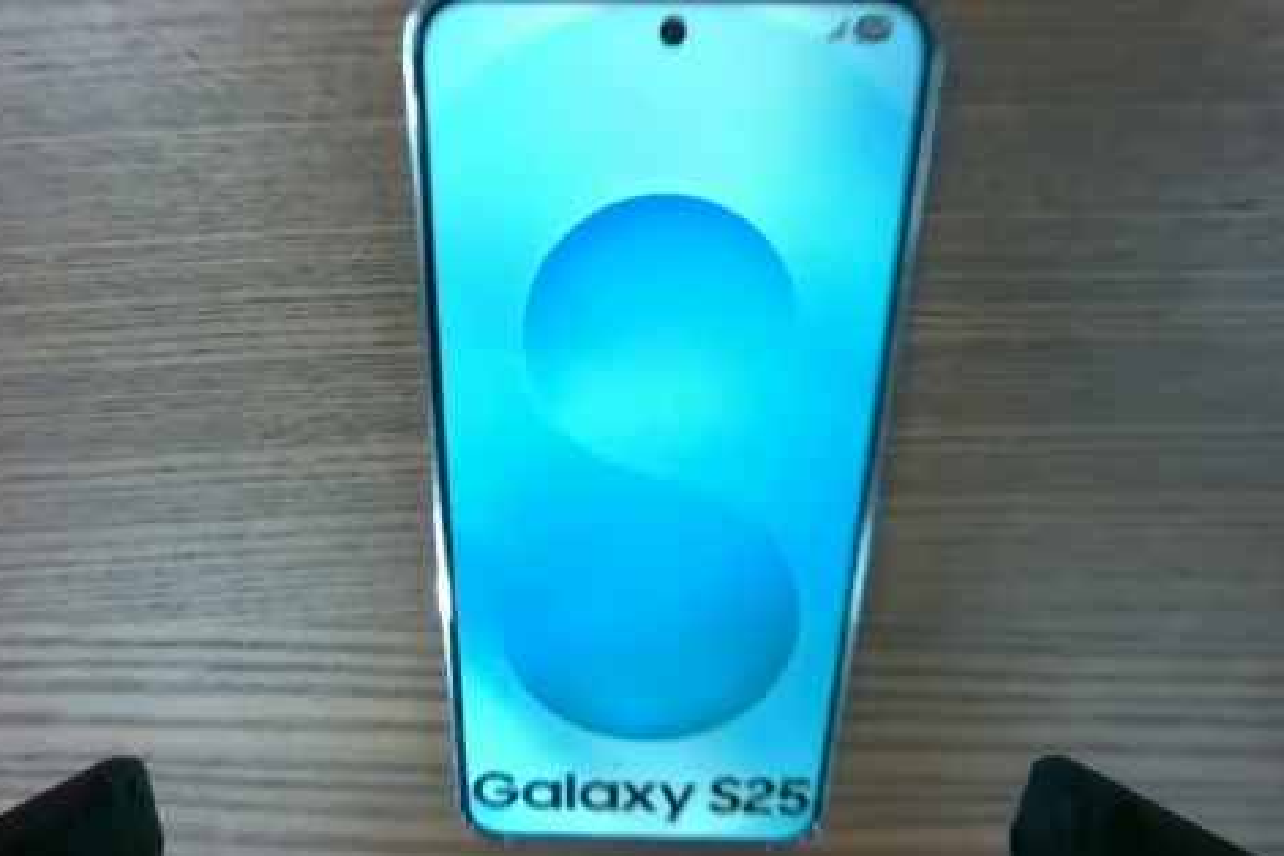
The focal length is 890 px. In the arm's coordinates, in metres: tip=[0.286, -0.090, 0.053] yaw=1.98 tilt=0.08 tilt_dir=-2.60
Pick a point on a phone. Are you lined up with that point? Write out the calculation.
Phone: pixel (674, 148)
Spot straight below the gripper: (591, 575)
Offset right in the picture ~ 0.010 m
Offset up in the picture ~ 0.065 m
Picture right, in the arm's axes = (cos(yaw), sin(yaw)) = (cos(1.98), sin(1.98)) = (-0.398, 0.917)
Picture up, in the arm's axes = (-sin(yaw), cos(yaw)) = (-0.917, -0.398)
Move = offset right * picture right + offset up * picture up = 0.010 * (-0.398, 0.917) + 0.065 * (-0.917, -0.398) = (-0.064, -0.017) m
Target = tip + move = (0.286, -0.090) + (-0.064, -0.017) = (0.222, -0.107) m
Distance to move = sqrt((-0.064)**2 + (-0.017)**2) = 0.066 m
Lined up (within 0.02 m)? 0.066 >= 0.02, so no
